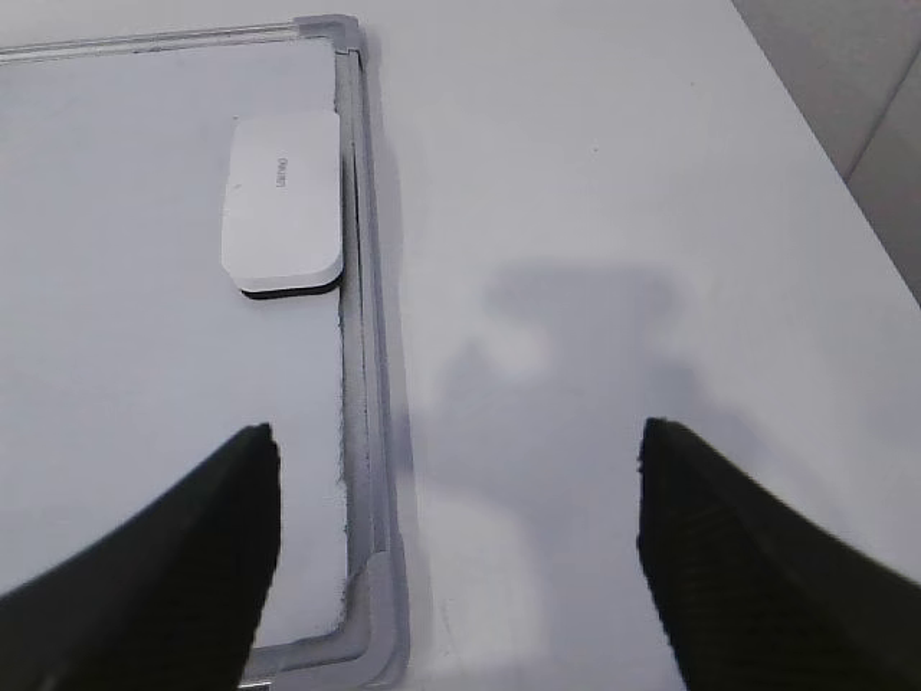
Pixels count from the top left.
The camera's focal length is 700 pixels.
<question>What's the lateral misalignment of the white rounded-rectangle plastic eraser near (282, 197) relative to the jaws? Measure in cm.</question>
<answer>left by 8.8</answer>
<question>What's the along-axis gap between the gripper tips and the white rounded-rectangle plastic eraser near (282, 197)? Measure in cm.</question>
<answer>27.4</answer>
